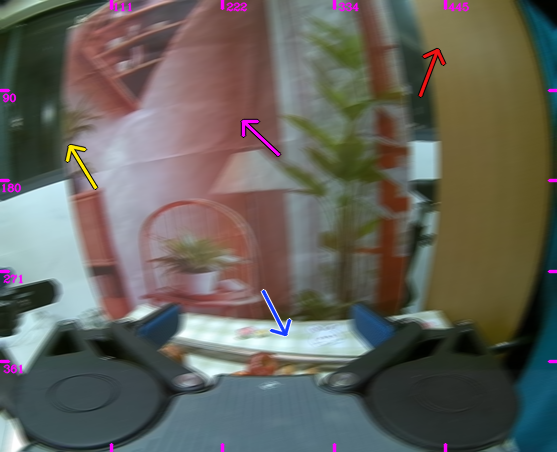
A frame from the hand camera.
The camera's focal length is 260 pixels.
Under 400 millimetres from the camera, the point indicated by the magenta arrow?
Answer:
Nope.
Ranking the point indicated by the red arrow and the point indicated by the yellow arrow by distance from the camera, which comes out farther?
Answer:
The point indicated by the yellow arrow.
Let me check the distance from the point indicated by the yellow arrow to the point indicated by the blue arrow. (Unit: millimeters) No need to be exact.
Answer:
1057 millimetres.
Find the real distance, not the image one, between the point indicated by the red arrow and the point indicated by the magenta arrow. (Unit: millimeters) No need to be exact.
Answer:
609 millimetres.
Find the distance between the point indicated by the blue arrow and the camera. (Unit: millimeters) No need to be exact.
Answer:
634 millimetres.
